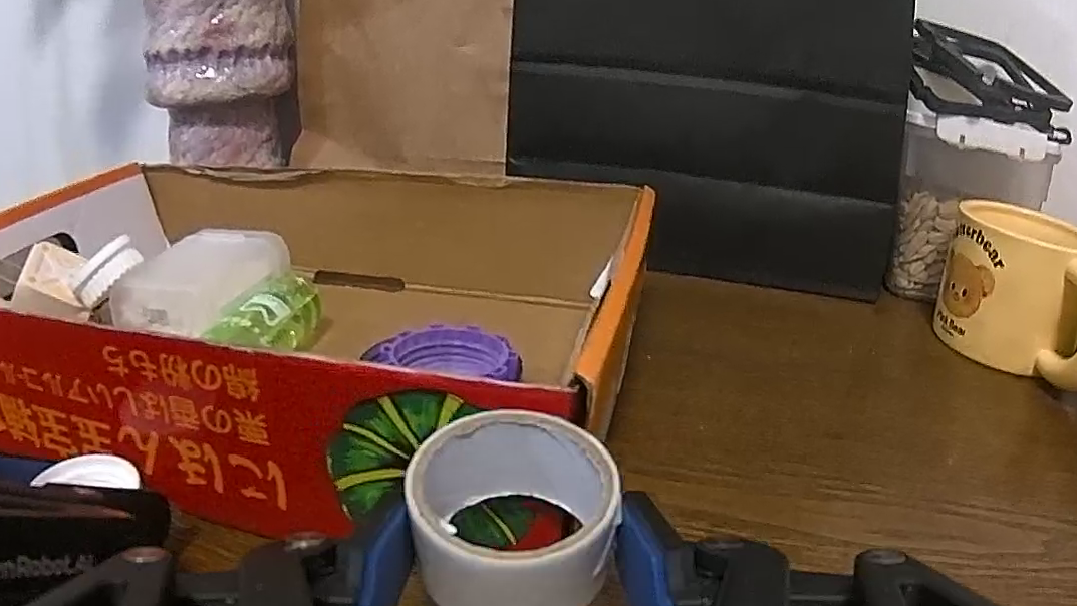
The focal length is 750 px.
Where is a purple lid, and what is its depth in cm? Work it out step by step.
Position in the image: (471, 352)
Edges: (386, 340), (519, 357)
Size in pixels = sqrt((519 - 386)**2 + (357 - 340)**2) = 134 px
Actual size ~ 5.7 cm
Depth = focal length * actual size / size in pixels = 750 * 5.7 / 134 = 31.9 cm
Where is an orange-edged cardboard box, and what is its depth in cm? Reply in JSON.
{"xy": [270, 442], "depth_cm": 20.7}
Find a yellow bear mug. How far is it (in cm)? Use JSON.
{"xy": [1028, 302], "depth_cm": 33.2}
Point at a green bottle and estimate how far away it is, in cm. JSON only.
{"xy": [281, 311], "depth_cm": 32.7}
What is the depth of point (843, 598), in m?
0.090
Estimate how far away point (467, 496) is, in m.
0.157
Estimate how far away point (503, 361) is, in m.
0.298
